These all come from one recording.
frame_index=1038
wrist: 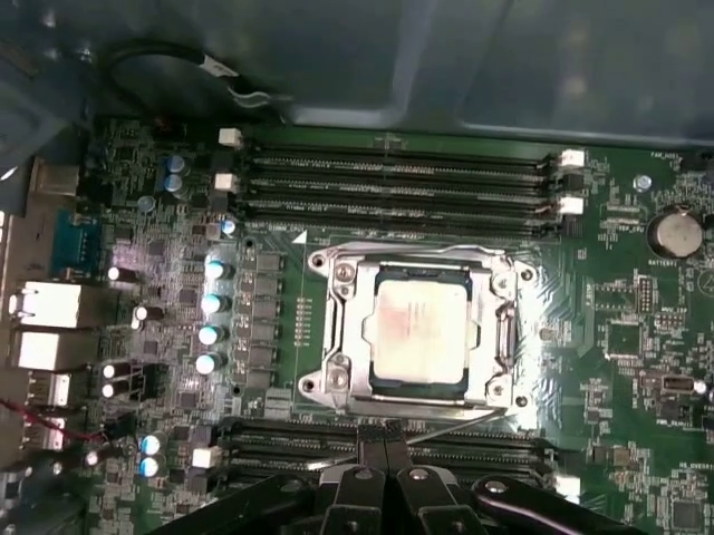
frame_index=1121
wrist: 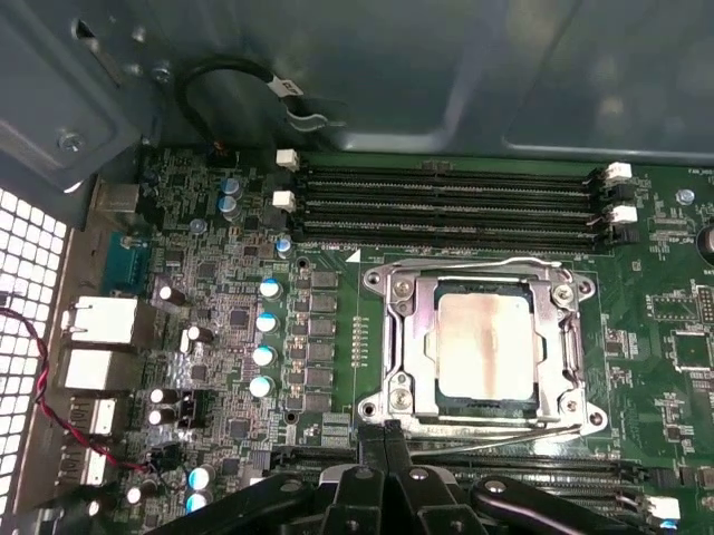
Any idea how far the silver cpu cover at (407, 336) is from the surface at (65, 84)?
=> Approximately 14.6 cm
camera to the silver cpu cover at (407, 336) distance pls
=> Approximately 18.6 cm
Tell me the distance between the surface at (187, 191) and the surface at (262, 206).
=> Approximately 3.7 cm
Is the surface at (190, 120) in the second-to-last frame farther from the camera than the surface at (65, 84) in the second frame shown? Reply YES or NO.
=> YES
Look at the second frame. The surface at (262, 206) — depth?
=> Approximately 20.6 cm
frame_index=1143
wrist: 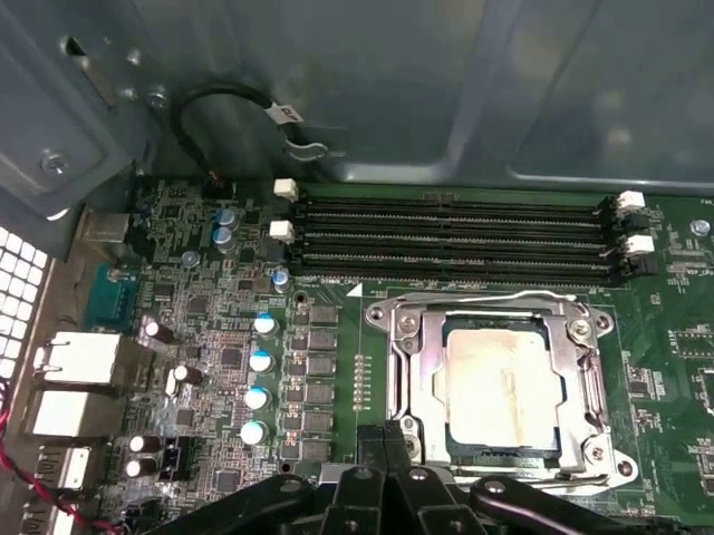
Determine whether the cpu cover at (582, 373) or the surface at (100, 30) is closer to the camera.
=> The surface at (100, 30)
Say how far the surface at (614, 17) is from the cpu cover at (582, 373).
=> Approximately 12.2 cm
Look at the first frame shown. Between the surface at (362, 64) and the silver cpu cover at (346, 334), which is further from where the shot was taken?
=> The silver cpu cover at (346, 334)
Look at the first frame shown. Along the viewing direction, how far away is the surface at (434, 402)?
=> Approximately 18.9 cm
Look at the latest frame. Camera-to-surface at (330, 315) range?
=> Approximately 17.7 cm
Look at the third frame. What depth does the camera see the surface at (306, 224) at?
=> Approximately 19.0 cm
